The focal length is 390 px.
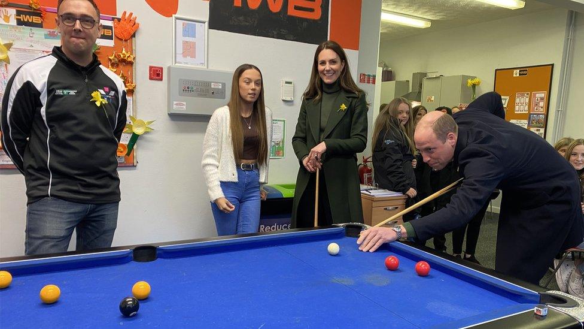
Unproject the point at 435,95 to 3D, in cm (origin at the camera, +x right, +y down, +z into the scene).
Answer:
(255, -122, 697)

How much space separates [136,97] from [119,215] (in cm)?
85

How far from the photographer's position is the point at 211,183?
2328mm

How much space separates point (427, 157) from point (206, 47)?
1964mm

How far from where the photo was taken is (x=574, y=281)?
269 centimetres

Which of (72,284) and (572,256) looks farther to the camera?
(572,256)

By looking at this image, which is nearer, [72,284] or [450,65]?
[72,284]

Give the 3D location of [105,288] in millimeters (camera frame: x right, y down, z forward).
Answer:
(-564, 373, 1187)

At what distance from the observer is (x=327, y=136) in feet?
7.93

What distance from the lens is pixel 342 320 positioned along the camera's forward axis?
104 cm

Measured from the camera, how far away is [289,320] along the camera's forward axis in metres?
1.03

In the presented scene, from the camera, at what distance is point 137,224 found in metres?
2.88

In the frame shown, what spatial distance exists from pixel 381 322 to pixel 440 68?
7063 mm

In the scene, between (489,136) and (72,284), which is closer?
(72,284)

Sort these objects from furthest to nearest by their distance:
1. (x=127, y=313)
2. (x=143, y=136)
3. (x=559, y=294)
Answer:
(x=143, y=136), (x=559, y=294), (x=127, y=313)

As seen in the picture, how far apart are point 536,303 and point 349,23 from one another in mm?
2933

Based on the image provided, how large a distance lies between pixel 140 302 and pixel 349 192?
1.53 metres

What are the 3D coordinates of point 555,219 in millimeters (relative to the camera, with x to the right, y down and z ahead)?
(1163, 243, 1736)

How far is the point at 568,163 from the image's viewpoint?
181 centimetres

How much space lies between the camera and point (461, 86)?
6.45 metres

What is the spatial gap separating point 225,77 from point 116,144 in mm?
1311

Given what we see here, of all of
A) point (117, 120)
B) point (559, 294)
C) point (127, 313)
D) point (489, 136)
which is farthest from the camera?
point (117, 120)

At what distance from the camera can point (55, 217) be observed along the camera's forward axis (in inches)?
66.7
